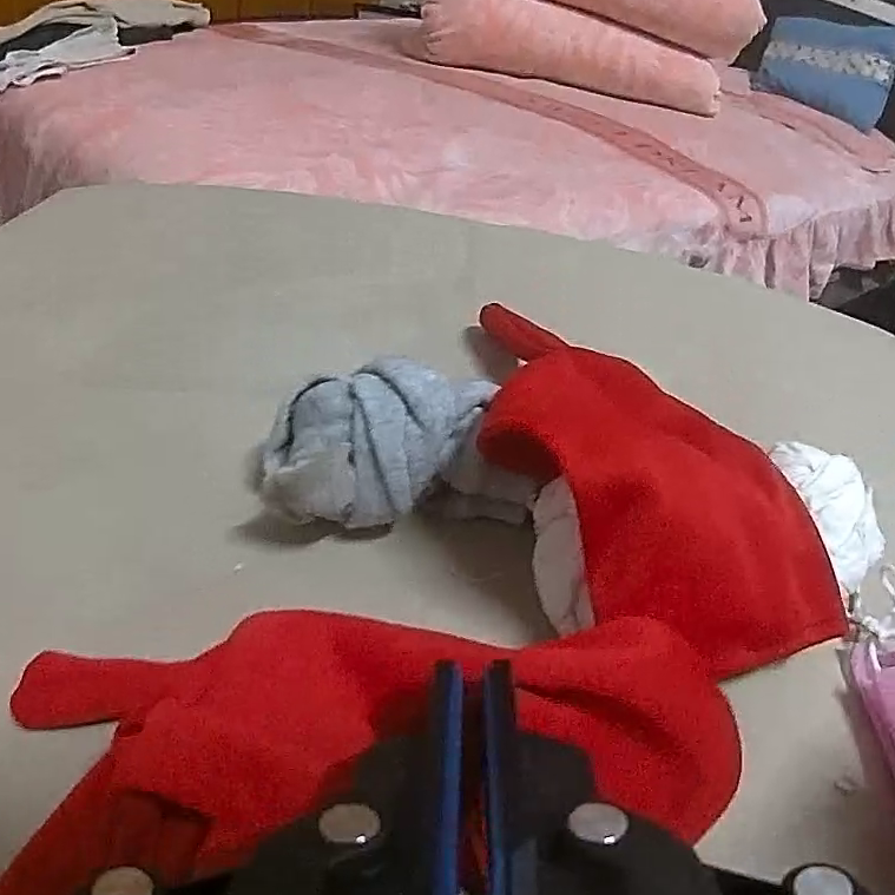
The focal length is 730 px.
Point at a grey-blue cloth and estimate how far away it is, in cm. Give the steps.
Pixel: (381, 440)
Endpoints: (391, 356), (398, 516)
Apparent span = sqrt((398 - 391)^2 + (516 - 356)^2) = 160 px
True span: about 4.3 cm
Depth = focal length * true span / apparent span = 730 * 4.3 / 160 = 19.6 cm
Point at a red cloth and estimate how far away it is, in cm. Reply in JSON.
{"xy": [702, 540], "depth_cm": 15.9}
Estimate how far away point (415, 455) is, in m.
0.186
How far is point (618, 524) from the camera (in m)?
0.157
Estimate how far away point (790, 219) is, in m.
0.934
